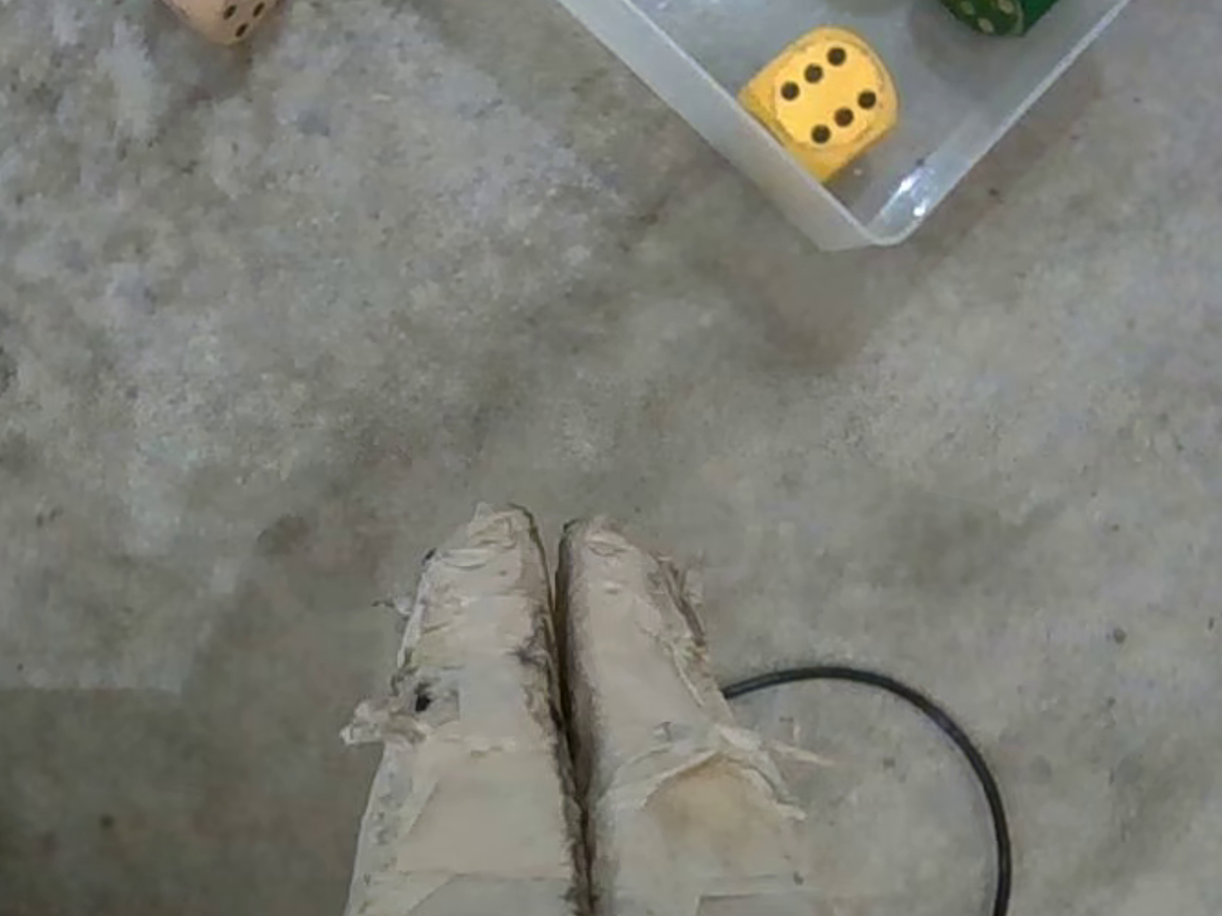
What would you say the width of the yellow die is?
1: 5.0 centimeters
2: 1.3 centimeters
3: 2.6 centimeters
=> 1: 5.0 centimeters
